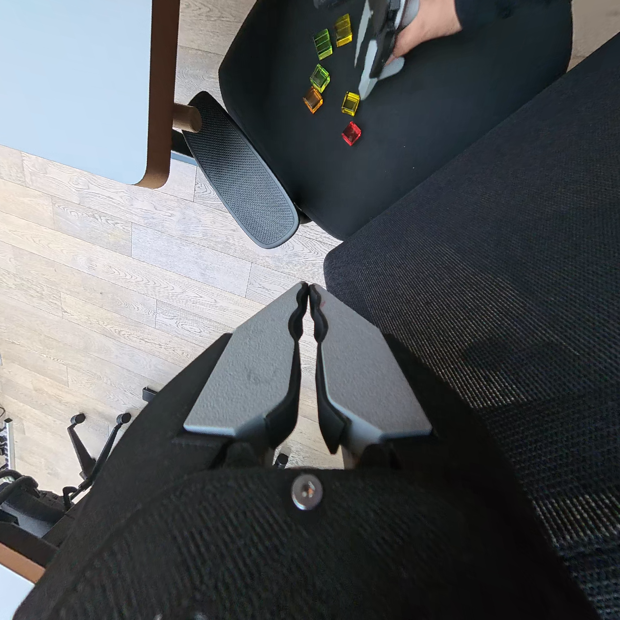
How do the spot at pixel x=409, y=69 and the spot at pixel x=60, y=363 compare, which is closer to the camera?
spot at pixel x=409, y=69
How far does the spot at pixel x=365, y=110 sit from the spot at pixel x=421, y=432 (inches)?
22.5
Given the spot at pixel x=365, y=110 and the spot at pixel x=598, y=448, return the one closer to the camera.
spot at pixel x=598, y=448
